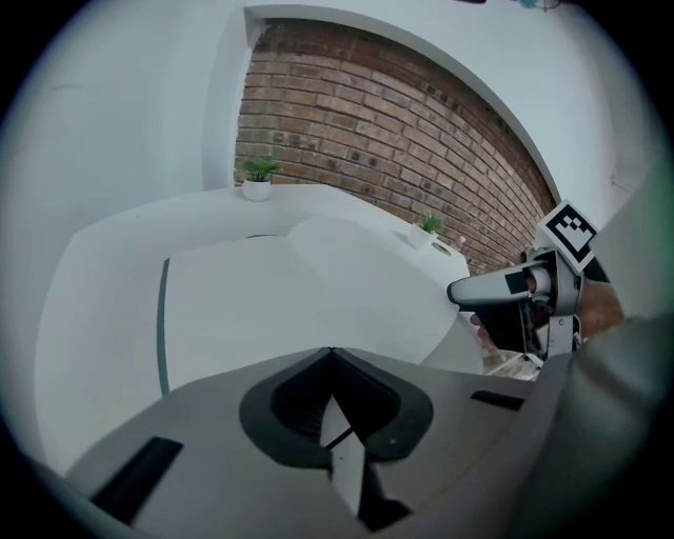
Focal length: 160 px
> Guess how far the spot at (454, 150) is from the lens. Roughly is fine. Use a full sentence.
As far as I can tell, the spot at (454, 150) is 54cm from the camera.
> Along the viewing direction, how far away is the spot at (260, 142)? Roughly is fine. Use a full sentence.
Relative to the camera, the spot at (260, 142) sits at a depth of 52cm.
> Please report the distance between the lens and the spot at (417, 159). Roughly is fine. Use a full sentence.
Looking through the camera, the spot at (417, 159) is about 58cm away.
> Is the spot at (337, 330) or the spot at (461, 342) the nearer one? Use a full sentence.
Of the spot at (337, 330) and the spot at (461, 342), the shallower in depth is the spot at (337, 330).
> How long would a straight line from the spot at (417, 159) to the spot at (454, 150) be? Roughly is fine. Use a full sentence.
The straight-line distance between the spot at (417, 159) and the spot at (454, 150) is 21cm.
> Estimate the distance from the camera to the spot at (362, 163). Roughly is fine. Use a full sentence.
The camera's distance to the spot at (362, 163) comes out to 60cm.
